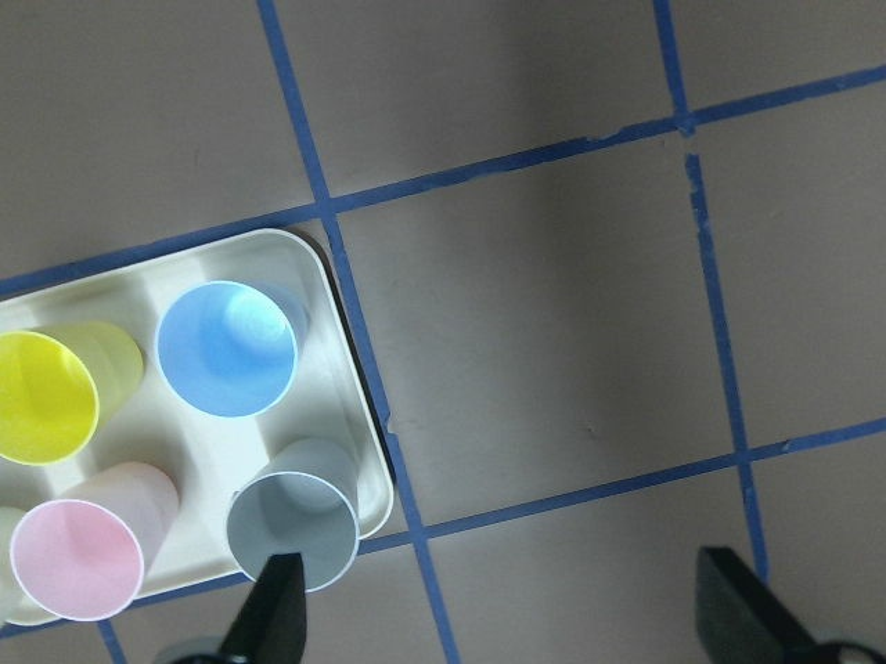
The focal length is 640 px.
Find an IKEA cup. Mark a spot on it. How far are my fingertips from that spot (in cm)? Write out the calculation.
Where the fingertips would meet: at (496, 564), depth ≈ 16.0 cm
IKEA cup: at (69, 374), depth ≈ 40.2 cm
Forward = object depth - fingertip depth = 40.2 - 16.0 = 24.2 cm
Right of the fingertips ≈ -24.9 cm
Down from the fingertips ≈ -3.3 cm
Distance = √(forward² + right² + down²) = √(24.2² + (-24.9)² + (-3.3)²) = 34.9 cm
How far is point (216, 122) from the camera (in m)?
0.407
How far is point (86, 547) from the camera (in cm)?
37.4
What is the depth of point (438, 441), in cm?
45.2
